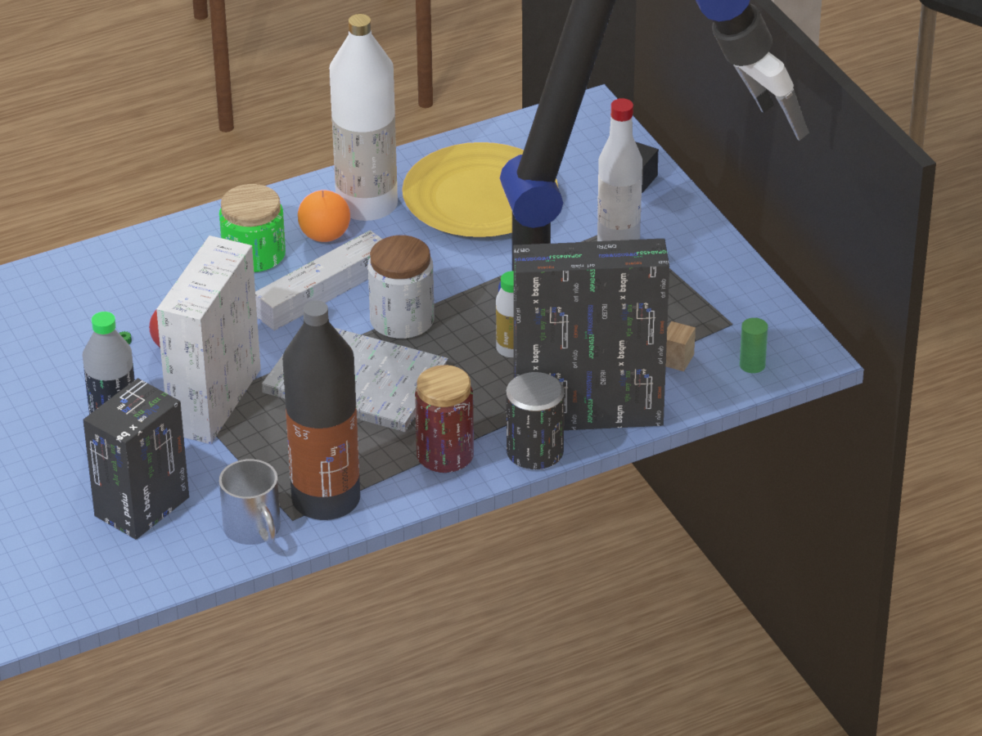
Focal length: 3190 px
**Range to the surface at [252, 25]? (in feet) Round it.**
Its depth is about 20 feet.

**Camera-to-box at [210, 336] range? (in feet) Round it.**
About 13 feet.

**The cylinder at [754, 345] further away than the surface at [745, 677]? (Y/N)**
N

**please estimate depth for the jar at [254, 222]
(in feet) Round it.**
I'd estimate 14 feet.

**If you stretched a string from the box at [210, 336] straight to the jar at [254, 222], how long would it be? (in feet) Round it.**
Estimated: 1 foot.

**What's the camera depth reading for the surface at [795, 352]? (in feet) Round it.**
Close to 14 feet.

**From the camera's point of view, is the surface at [175, 357] or the surface at [24, 697] farther away?**
The surface at [24, 697].

